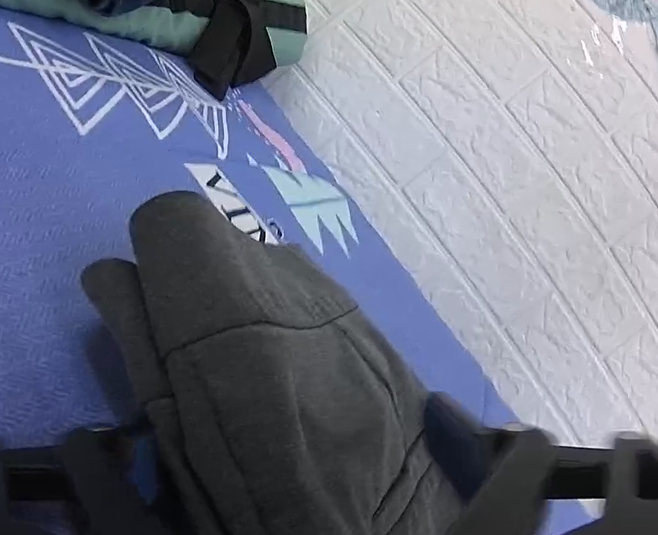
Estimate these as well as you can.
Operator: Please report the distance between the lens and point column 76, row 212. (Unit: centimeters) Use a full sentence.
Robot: Point column 76, row 212 is at a depth of 18.1 centimeters.
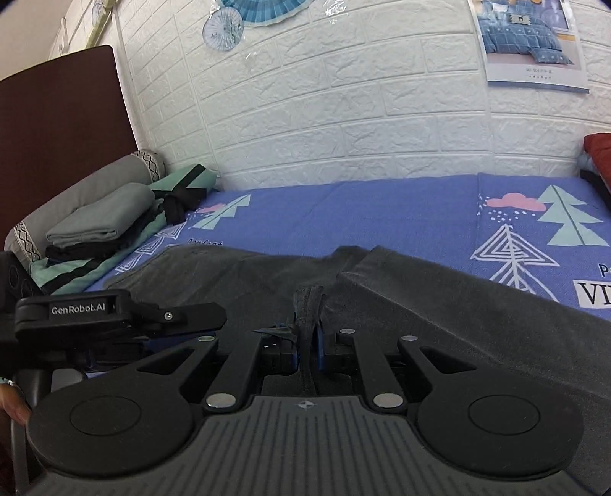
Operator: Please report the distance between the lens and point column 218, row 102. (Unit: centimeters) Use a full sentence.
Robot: Point column 218, row 102 is at a depth of 64.2 centimeters.
